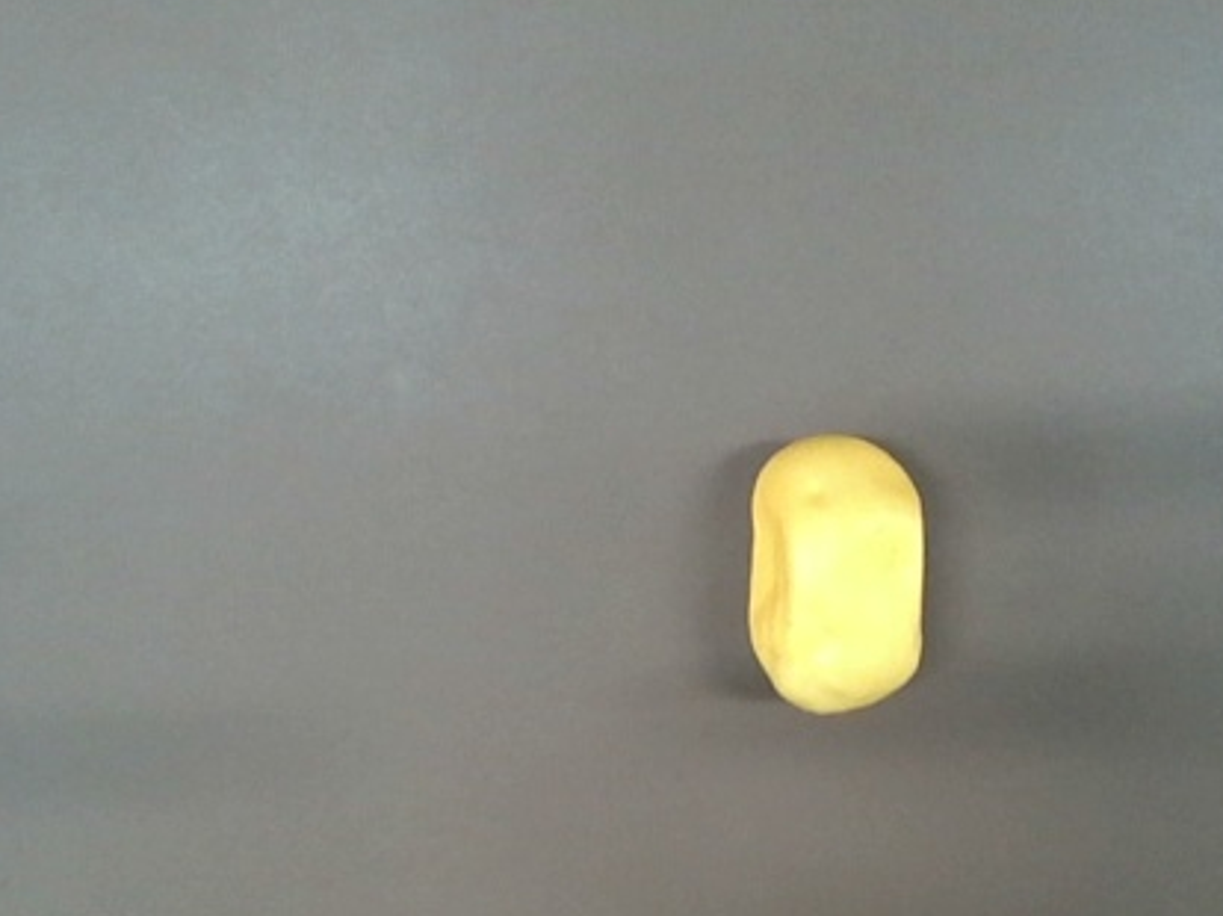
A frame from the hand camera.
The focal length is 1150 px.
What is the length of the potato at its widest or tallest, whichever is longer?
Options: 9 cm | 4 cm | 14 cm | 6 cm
9 cm
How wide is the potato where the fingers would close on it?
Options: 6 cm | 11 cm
6 cm
